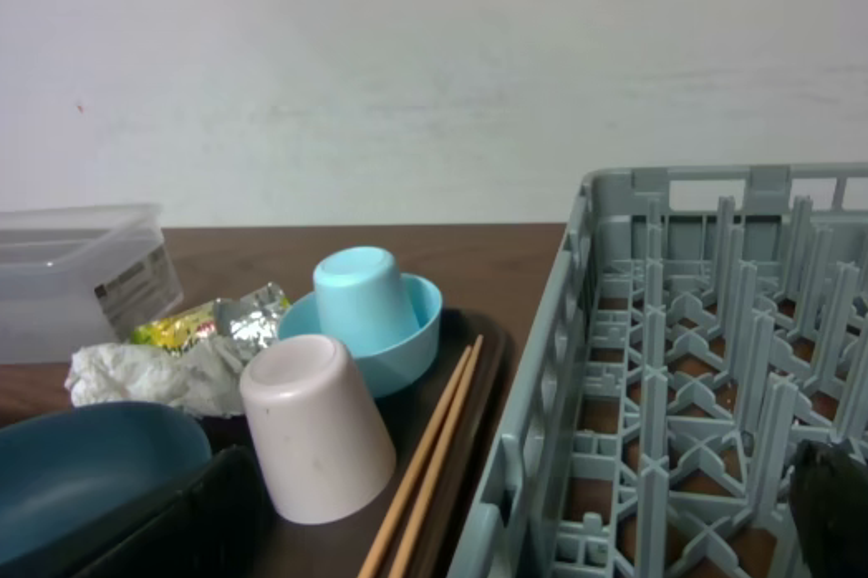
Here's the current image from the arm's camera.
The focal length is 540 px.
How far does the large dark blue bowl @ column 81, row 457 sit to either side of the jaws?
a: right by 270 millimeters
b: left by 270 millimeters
b
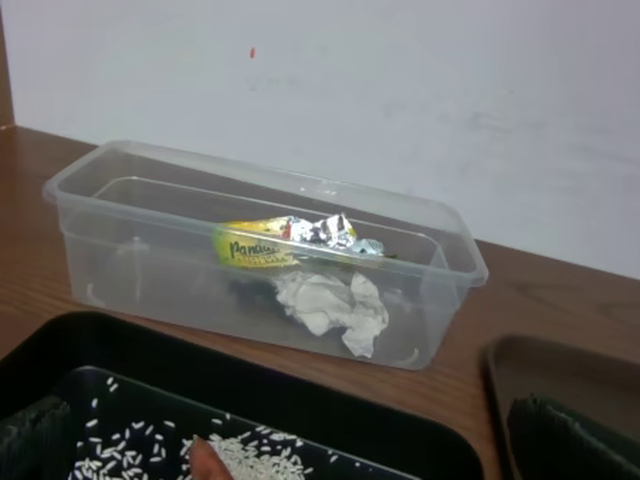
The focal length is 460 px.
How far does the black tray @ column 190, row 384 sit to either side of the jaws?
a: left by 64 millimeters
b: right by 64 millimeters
a
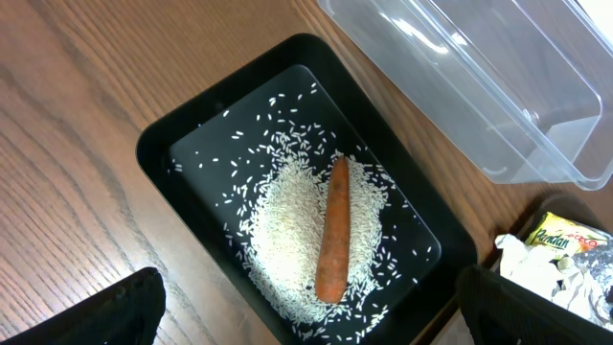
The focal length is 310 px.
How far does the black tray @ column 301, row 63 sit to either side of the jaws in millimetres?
left by 8 millimeters
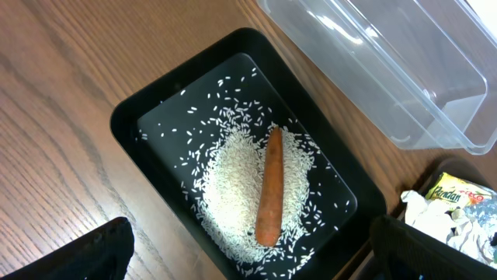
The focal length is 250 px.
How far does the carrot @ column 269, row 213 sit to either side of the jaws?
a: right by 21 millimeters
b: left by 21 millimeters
a
